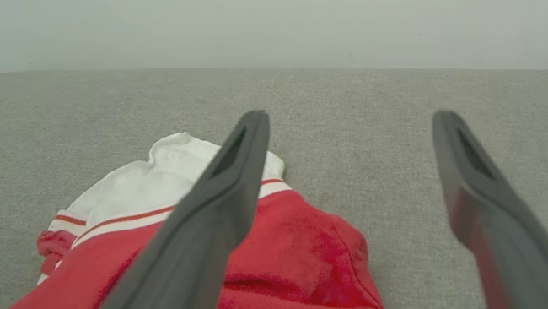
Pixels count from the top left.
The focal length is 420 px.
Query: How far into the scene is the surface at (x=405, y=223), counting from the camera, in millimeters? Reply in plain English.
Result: In camera coordinates, the surface at (x=405, y=223) has a depth of 285 millimeters.
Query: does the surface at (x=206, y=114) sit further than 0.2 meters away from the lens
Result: Yep.
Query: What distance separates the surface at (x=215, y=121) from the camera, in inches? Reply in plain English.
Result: In this image, the depth of the surface at (x=215, y=121) is roughly 16.7 inches.
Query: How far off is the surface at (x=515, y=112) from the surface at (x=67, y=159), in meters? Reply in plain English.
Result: As the crow flies, the surface at (x=67, y=159) to the surface at (x=515, y=112) is 0.423 meters.
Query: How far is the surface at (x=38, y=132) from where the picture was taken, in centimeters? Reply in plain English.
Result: The camera is separated from the surface at (x=38, y=132) by 47.3 centimeters.
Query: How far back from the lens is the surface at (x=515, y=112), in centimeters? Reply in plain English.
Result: The surface at (x=515, y=112) has a depth from the camera of 35.9 centimeters.
